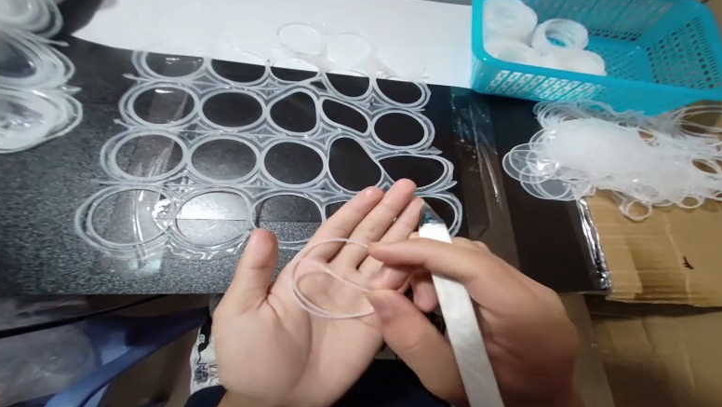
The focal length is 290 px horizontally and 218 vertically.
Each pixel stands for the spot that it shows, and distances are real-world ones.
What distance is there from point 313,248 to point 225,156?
169mm

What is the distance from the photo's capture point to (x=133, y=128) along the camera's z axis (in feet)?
0.894

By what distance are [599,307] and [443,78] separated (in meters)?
0.474

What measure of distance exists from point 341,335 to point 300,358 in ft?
0.086

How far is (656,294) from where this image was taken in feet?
0.861

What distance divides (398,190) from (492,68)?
23.6cm

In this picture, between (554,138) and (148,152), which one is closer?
(148,152)

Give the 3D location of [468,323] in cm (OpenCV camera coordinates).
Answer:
(4.5, 6.6, 11.6)

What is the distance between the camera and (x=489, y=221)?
0.279 meters

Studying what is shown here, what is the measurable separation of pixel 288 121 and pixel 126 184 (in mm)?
160

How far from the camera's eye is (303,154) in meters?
0.285

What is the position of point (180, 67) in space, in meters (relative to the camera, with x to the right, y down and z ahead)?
(-0.180, -0.180, 0.305)

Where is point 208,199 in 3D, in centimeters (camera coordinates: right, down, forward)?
(-13.0, -0.4, 25.3)

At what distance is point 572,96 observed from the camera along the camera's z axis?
0.327 m

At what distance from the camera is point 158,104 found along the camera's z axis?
0.944ft

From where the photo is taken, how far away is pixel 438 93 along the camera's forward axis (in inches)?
13.47

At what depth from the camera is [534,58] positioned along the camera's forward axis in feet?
1.056

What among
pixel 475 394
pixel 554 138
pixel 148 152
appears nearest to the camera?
pixel 475 394

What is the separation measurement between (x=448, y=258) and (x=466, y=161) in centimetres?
23.0

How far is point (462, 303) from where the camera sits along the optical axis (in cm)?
11.8

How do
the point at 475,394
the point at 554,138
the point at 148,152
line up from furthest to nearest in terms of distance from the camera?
the point at 554,138 → the point at 148,152 → the point at 475,394

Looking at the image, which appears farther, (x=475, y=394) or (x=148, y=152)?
(x=148, y=152)
